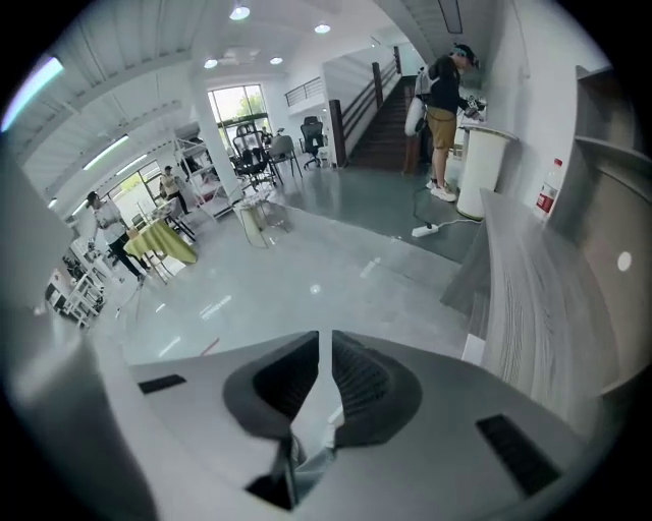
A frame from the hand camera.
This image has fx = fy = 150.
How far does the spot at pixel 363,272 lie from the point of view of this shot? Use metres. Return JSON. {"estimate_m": 1.2}
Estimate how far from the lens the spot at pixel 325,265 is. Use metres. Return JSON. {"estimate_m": 1.3}
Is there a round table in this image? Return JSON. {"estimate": true}
